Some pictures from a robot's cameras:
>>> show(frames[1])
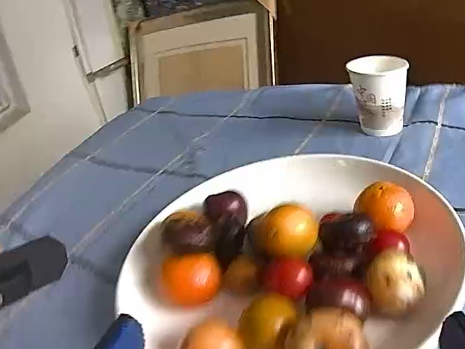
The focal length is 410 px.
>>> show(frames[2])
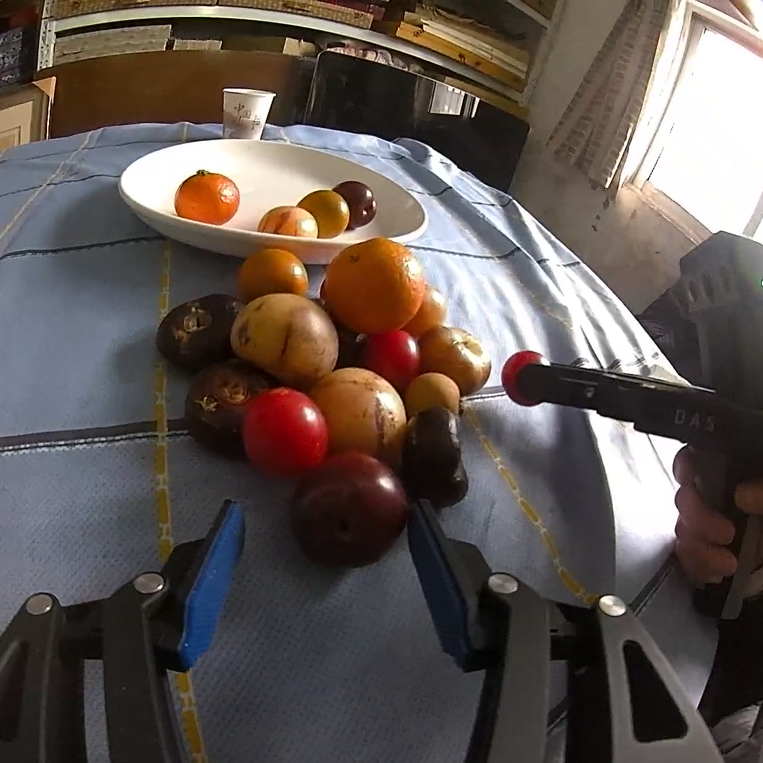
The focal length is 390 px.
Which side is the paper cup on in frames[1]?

Right

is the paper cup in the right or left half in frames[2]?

Left

